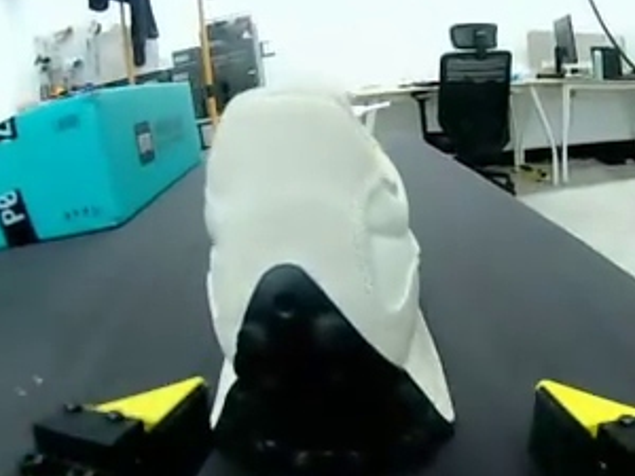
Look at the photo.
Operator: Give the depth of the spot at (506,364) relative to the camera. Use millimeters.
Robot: 175
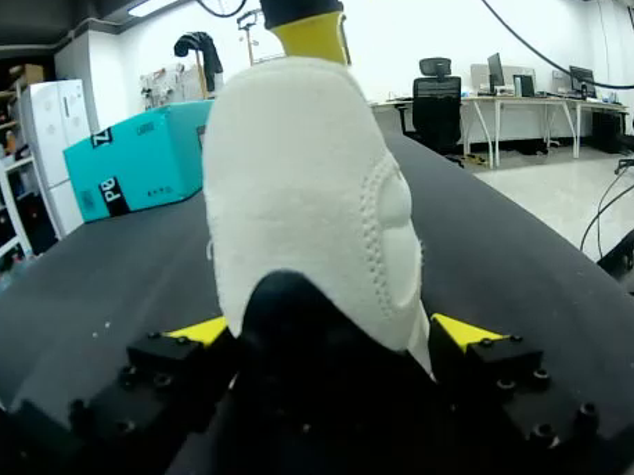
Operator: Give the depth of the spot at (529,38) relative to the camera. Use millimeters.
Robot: 2386
